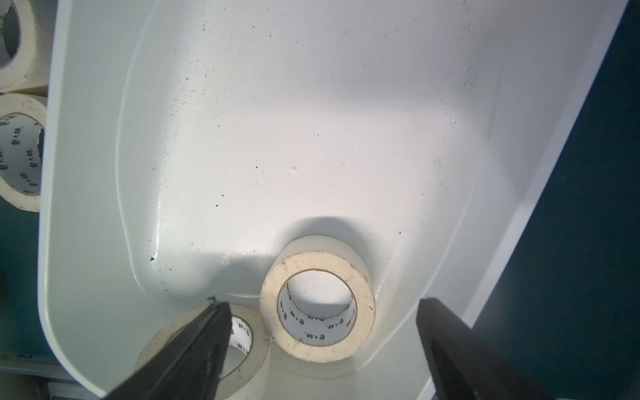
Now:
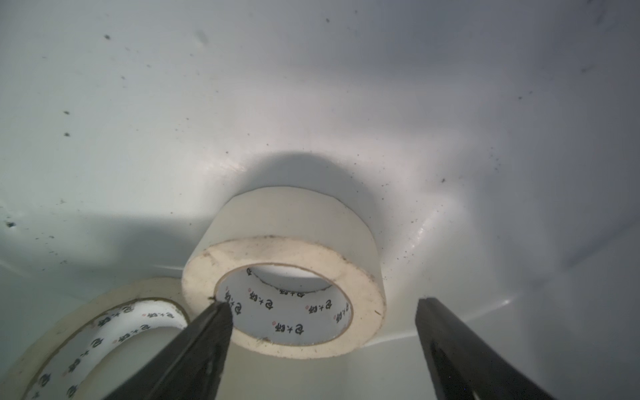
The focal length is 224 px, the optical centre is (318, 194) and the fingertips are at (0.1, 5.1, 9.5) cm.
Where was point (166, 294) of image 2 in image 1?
[235, 311]
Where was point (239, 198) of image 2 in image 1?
[295, 241]
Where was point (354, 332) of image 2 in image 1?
[358, 328]
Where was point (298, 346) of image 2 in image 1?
[322, 346]
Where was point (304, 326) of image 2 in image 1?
[325, 335]
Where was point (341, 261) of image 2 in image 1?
[350, 267]
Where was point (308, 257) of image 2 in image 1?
[334, 264]
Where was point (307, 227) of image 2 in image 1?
[332, 250]
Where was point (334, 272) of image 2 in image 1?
[346, 275]
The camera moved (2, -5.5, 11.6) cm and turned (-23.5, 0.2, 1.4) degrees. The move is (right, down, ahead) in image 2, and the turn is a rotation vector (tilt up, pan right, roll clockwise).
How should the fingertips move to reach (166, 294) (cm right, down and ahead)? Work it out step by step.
Same point in image 1: (235, 311)
Lens distortion: small
Corrected for the turn = (235, 311) rotated by (23.5, -0.2, -1.4) degrees = (245, 212)
Parallax in y = 212 - 294 = -82 px
Pixels from centre = 212 - 194 = 18 px
Depth = (focal length * move down - pixels from centre * move ahead) / parallax = (224 * (-5.5) - 18 * 11.6) / (-82) = (-1232 - 208.8) / (-82) = -1440.8 / (-82) = 17.6 cm
Right of the camera ≈ -11.9 cm
Down from the camera ≈ 7.4 cm
From the fingertips = (right, down, depth) - fingertips = (-11.9, 7.4, 17.6) - (0.1, 5.1, 9.5) = (-12.0, 2.3, 8.1) cm
Would closing now pinch that exact spot? no
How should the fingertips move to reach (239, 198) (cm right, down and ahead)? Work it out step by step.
Same point in image 1: (295, 241)
Lens distortion: small
Corrected for the turn = (295, 241) rotated by (23.5, -0.2, -1.4) degrees = (294, 148)
Parallax in x = 294 - 239 = 55 px
Pixels from centre = 294 - 318 = -24 px
Depth = (focal length * move right - pixels from centre * move ahead) / parallax = (224 * 2 - (-24) * 11.6) / 55 = (448 - (-278.4)) / 55 = 726.4 / 55 = 13.2 cm
Right of the camera = (x - centre x) * depth / focal length = (239 - 318) * 13.2 / 224 = -4.7 cm
Down from the camera = (y - centre y) * depth / focal length = (198 - 194) * 13.2 / 224 = 0.2 cm
From the fingertips = (right, down, depth) - fingertips = (-4.7, 0.2, 13.2) - (0.1, 5.1, 9.5) = (-4.8, -4.9, 3.7) cm
Would closing now pinch that exact spot? no
